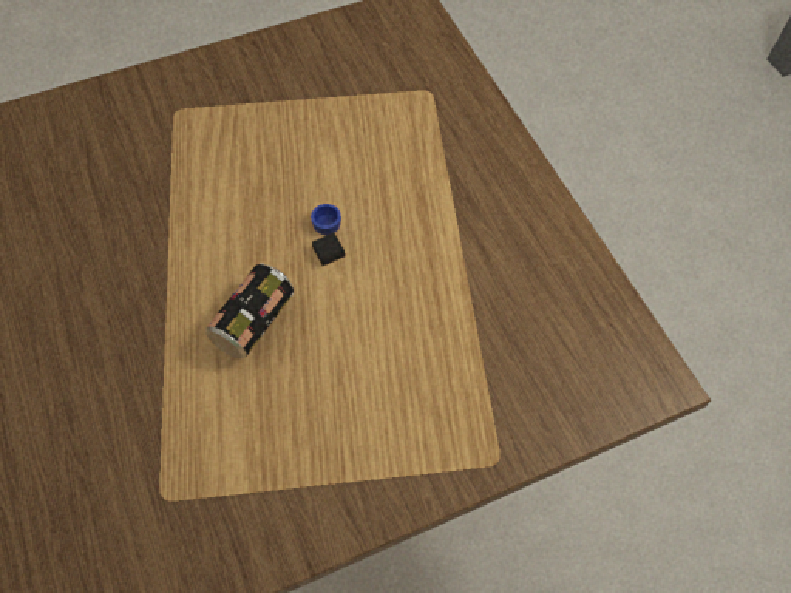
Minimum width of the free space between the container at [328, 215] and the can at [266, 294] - 0.110 m
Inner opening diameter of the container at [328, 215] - 0.036 m
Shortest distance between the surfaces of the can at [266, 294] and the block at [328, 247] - 0.065 m
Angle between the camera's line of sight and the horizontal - 60°
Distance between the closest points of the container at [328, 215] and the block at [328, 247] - 0.009 m
